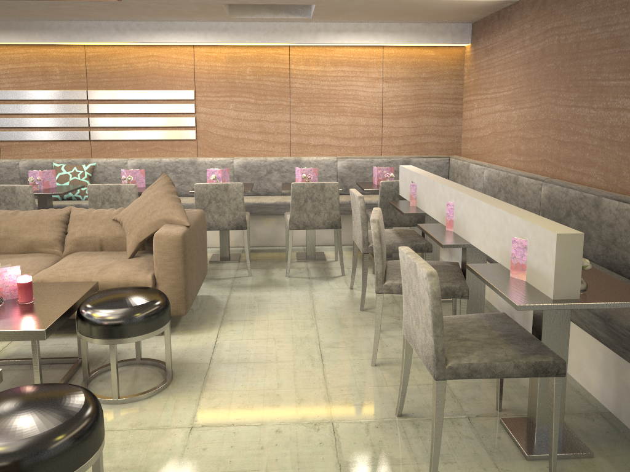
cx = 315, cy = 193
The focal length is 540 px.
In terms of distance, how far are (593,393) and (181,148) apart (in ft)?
14.2

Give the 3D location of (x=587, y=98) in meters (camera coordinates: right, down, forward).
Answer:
(1.70, -0.59, 3.39)

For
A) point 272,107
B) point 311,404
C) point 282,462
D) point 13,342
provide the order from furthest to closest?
point 272,107 > point 13,342 > point 311,404 > point 282,462

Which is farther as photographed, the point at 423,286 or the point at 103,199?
the point at 103,199

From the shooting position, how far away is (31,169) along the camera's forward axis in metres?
5.39

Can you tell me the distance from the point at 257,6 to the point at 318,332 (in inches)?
126

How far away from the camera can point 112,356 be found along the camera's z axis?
2403 millimetres

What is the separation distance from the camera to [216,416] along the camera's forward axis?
2336 mm

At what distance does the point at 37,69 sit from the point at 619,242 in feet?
17.4

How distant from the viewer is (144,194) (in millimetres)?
3461

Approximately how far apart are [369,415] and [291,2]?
3.26 metres

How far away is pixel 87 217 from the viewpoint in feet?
11.7

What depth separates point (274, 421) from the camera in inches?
90.5

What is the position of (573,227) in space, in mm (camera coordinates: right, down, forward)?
(1536, 205, 3238)

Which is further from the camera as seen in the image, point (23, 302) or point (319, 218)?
point (319, 218)

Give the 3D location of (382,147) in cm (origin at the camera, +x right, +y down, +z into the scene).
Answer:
(71, -49, 574)

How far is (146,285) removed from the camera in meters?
3.09

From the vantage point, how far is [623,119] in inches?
119

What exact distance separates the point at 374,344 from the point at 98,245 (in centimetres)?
190

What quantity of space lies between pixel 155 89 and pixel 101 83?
21.2 inches

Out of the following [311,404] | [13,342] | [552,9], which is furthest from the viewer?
[552,9]

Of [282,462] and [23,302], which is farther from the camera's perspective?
[23,302]

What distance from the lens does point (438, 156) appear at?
5641mm
